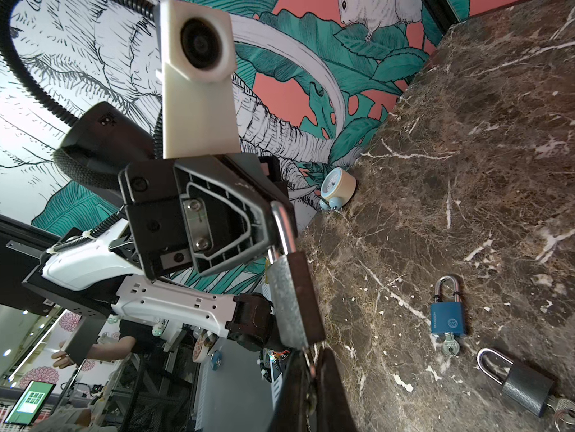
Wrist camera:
From the camera's view, which side of the grey padlock at (295, 306) should I push, right or left, to slide it away from the key at (451, 347)?
Right
Suppose the camera were aimed squarely at the grey padlock at (295, 306). Which way, left or right, should it pan to center the small dark padlock at (525, 384)?
Right
Which of the grey padlock at (295, 306) or the key at (451, 347) could a straight wire from the camera reach only using the longer length?
The key
